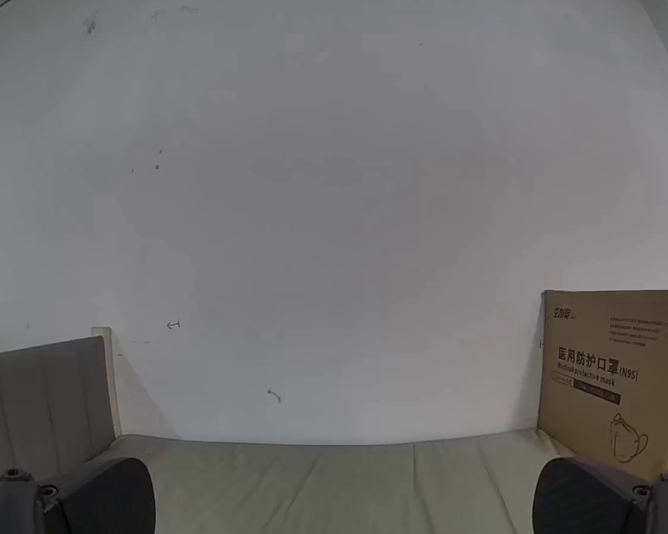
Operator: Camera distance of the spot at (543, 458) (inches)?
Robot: 29.7
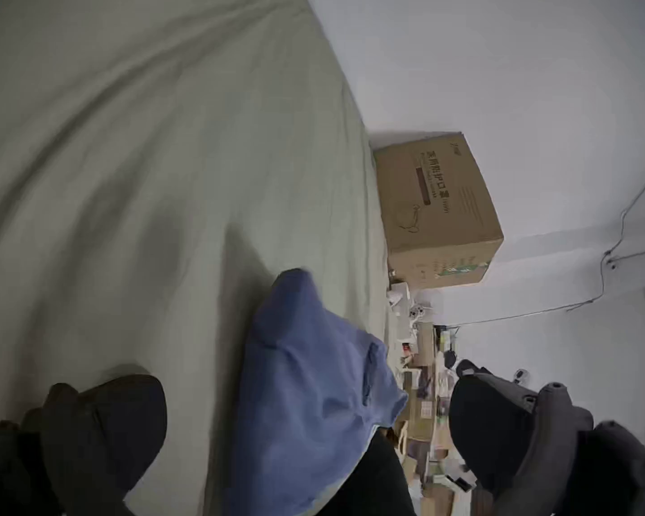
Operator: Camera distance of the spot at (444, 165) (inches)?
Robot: 41.8
